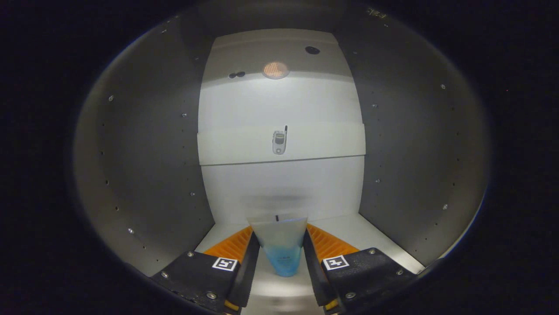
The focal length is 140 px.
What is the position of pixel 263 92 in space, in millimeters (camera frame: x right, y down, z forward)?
(-42, -162, 253)

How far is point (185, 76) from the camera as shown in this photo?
171mm

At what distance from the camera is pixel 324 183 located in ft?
0.927

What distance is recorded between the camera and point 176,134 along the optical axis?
0.182 m

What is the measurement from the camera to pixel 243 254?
3.28 inches

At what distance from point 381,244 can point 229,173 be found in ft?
1.071

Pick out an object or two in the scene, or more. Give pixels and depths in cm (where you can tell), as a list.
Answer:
- shelf [227,148]: 26.4 cm
- phone [280,141]: 26.7 cm
- blue tube [281,249]: 11.4 cm
- cabinet [144,145]

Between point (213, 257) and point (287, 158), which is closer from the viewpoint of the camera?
point (213, 257)

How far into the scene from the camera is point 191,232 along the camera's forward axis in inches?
7.36

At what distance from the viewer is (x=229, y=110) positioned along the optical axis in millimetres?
255

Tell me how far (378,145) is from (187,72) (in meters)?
0.400

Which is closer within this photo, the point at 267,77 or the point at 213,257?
the point at 213,257

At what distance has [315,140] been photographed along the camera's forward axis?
0.884ft

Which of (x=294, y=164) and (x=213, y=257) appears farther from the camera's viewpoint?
(x=294, y=164)

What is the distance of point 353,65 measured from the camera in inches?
8.80

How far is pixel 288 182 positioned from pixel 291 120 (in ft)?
0.451

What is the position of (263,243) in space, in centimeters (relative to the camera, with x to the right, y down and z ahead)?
(-1.9, 8.8, 11.6)

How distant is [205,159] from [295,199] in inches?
8.17
